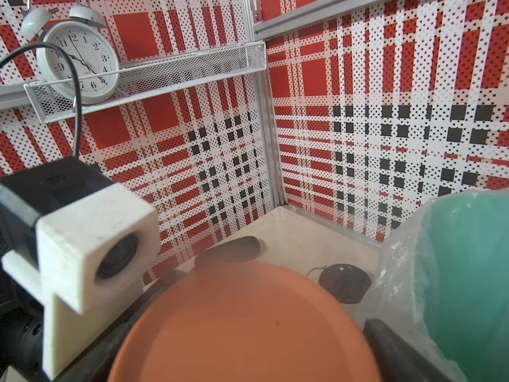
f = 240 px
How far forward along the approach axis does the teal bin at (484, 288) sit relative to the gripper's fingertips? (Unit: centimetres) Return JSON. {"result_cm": 11.4}
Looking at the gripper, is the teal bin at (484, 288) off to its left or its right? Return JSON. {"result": "right"}
